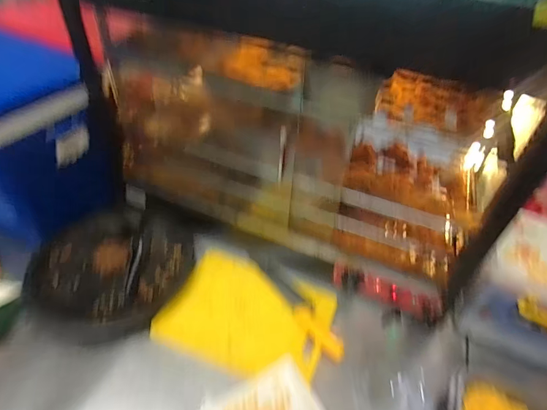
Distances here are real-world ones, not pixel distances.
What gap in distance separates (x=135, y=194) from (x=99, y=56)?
1.123 ft

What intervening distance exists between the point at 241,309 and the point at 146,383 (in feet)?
0.743

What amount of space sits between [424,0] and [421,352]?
71.9 cm

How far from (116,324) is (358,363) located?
499 mm

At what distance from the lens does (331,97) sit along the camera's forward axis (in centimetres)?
64.0

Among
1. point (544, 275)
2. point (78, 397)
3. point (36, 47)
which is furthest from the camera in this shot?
point (36, 47)

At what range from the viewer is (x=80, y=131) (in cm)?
80.9

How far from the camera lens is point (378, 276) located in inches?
30.41

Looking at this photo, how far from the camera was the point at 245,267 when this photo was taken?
87.2 cm

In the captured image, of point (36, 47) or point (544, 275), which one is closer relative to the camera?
point (544, 275)

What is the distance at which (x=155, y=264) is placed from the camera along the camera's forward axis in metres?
0.839

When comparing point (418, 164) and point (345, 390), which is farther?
point (418, 164)

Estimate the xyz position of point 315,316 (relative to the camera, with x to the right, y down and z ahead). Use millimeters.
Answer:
(92, 244, 762)

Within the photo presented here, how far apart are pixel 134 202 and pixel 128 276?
0.730 feet

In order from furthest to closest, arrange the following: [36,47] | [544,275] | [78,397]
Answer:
[36,47]
[544,275]
[78,397]

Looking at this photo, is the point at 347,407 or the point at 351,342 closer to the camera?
the point at 347,407

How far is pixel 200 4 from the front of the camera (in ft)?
2.490

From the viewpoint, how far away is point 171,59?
781 mm

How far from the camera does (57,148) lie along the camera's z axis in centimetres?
77.0

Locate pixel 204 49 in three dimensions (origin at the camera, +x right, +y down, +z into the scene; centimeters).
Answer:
(-15.3, -34.8, 78.5)

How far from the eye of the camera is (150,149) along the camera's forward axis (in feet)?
2.850

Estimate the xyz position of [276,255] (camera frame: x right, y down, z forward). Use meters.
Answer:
(0.009, 0.132, 0.907)

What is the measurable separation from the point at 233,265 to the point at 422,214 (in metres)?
0.461
